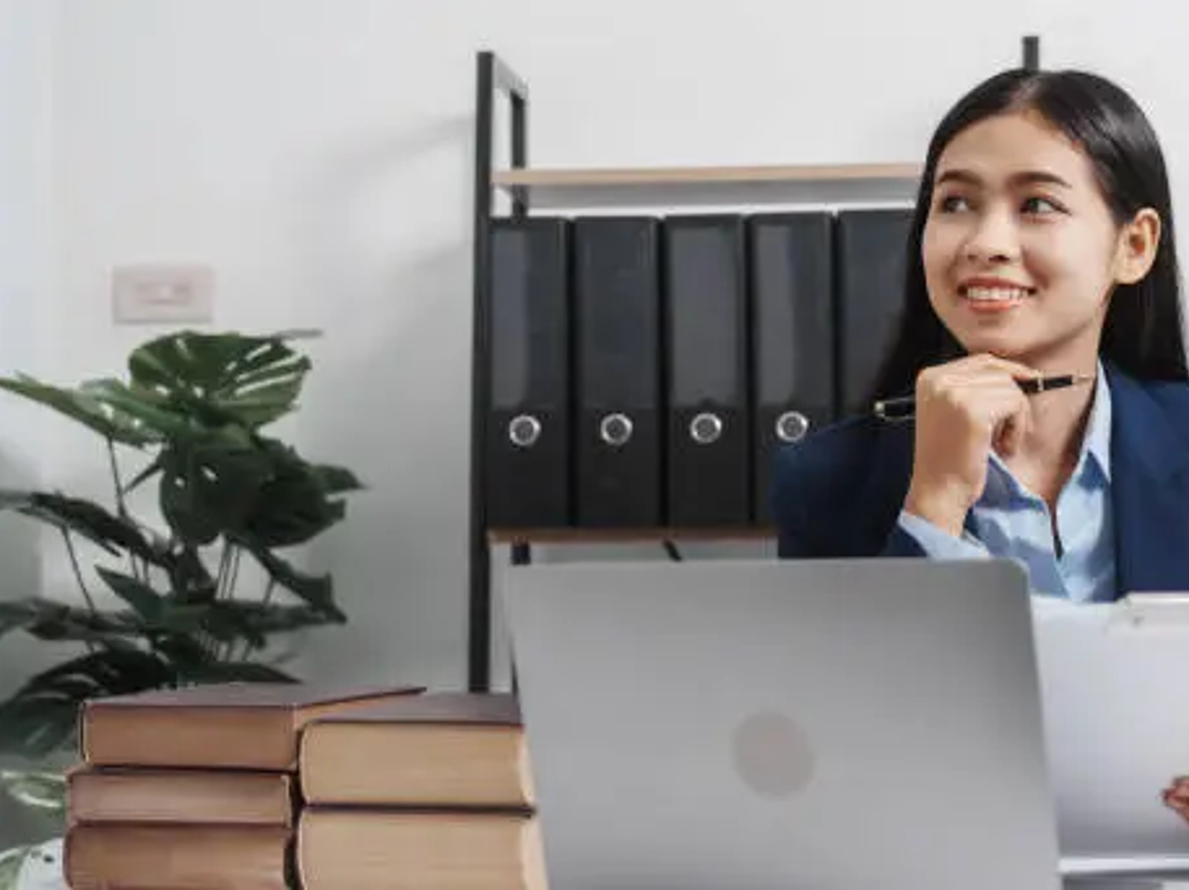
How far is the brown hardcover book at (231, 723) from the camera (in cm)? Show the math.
Endpoints: (82, 761), (424, 688)
True size: about 22.5 cm
Apparent size = sqrt((424 - 82)^2 + (761 - 688)^2) = 350 px
Focal length: about 1820 px
Depth = focal length * true size / apparent size = 1820 * 22.5 / 350 = 117.0 cm
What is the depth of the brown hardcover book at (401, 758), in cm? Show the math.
Endpoints: (297, 757), (527, 757)
True size: about 14.1 cm
Apparent size = 527 - 297 = 230 px
Depth = focal length * true size / apparent size = 1820 * 14.1 / 230 = 111.6 cm
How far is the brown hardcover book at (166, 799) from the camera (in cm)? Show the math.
Endpoints: (65, 795), (296, 795)
True size: about 14.9 cm
Apparent size = 296 - 65 = 231 px
Depth = focal length * true size / apparent size = 1820 * 14.9 / 231 = 117.4 cm
